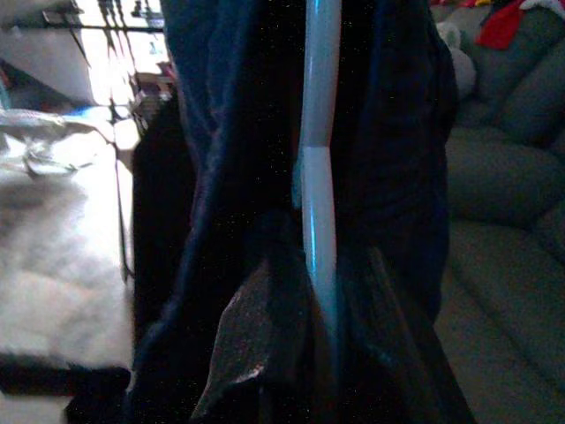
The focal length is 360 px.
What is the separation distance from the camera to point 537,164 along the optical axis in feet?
2.725

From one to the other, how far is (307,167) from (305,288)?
0.028 meters

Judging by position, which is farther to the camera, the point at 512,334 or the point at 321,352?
the point at 512,334

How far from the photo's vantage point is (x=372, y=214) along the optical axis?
114mm

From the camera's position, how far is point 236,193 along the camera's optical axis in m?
0.095

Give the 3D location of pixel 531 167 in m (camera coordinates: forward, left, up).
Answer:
(0.828, -0.583, 0.092)

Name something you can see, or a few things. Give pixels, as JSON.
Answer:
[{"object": "white hanger bar", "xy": [320, 202]}]

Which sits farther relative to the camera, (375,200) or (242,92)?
(375,200)

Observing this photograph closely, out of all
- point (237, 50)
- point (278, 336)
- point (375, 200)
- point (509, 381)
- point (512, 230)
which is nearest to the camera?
point (278, 336)

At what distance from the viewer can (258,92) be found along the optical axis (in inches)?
3.56

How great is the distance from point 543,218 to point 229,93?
3.207ft

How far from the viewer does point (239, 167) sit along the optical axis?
0.094 meters

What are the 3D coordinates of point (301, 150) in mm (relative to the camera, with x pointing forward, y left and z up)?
(84, -4, 13)

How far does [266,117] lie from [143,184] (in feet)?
1.754

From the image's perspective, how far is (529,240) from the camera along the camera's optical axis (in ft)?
2.641

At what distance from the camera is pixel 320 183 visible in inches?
3.11

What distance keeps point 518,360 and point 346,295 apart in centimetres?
58.3

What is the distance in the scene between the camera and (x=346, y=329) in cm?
6.2
